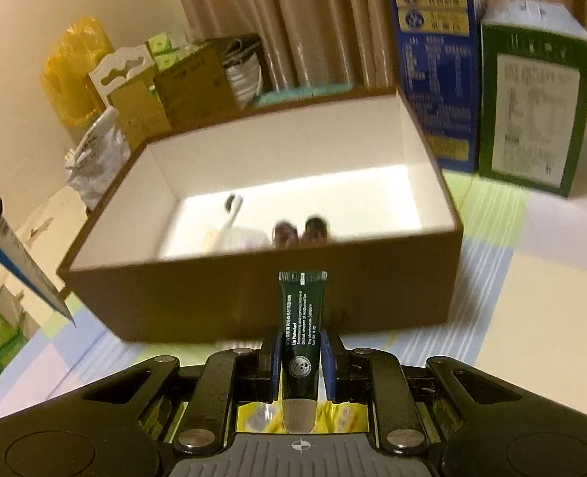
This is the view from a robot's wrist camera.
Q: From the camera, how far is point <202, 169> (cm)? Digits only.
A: 47.4
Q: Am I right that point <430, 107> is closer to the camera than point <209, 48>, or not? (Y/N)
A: Y
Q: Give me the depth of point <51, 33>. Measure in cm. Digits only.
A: 110.9
